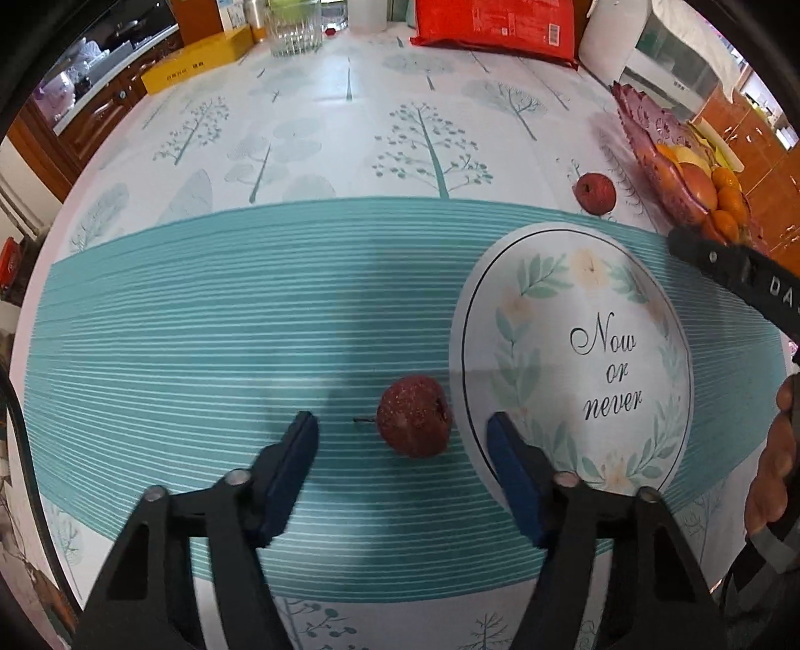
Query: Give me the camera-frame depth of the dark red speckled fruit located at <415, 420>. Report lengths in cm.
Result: Approximately 11.2cm.
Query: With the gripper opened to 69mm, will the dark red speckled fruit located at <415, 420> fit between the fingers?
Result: yes
